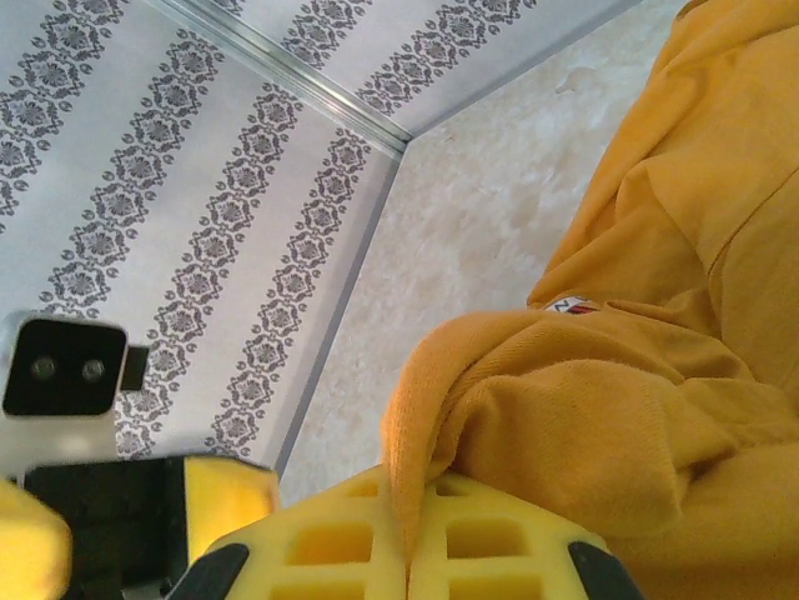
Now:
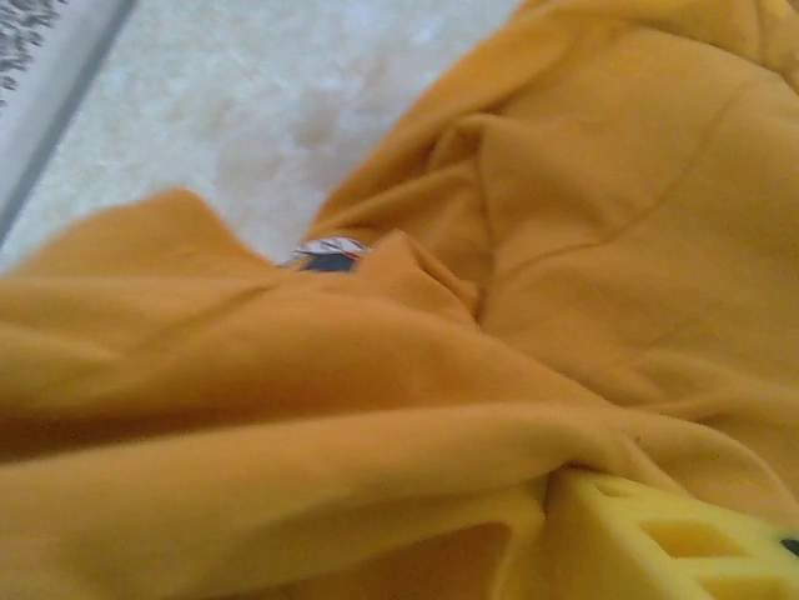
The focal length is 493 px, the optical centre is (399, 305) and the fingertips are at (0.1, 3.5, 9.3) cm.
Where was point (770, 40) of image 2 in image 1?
out of view
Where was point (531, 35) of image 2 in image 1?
[657, 95]
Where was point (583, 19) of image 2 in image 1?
[698, 63]
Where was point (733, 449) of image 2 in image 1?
out of view
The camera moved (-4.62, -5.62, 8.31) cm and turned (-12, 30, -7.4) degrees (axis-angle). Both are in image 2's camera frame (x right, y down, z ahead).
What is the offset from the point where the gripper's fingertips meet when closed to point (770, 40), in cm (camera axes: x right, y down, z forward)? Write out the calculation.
In image 1: out of view, so can't triangulate
Depth: about 20.3 cm
Right of the camera: about 15.5 cm
Down from the camera: about -11.0 cm
Offset = (right, down, depth) - fingertips = (15.5, -11.0, 20.3) - (0.1, 3.5, 9.3) = (15.4, -14.5, 11.0) cm
If I closed now, would that point be between the fingertips? no
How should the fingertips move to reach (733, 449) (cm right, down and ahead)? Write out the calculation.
In image 1: out of view, so can't triangulate
Depth: about 13.1 cm
Right of the camera = (x - centre x) * depth / focal length = (733 - 399) * 13.1 / 493 = 8.9 cm
Down from the camera = (y - centre y) * depth / focal length = (449 - 305) * 13.1 / 493 = 3.8 cm
Offset = (right, down, depth) - fingertips = (8.9, 3.8, 13.1) - (0.1, 3.5, 9.3) = (8.8, 0.3, 3.8) cm
If I closed now, would that point be between the fingertips? no
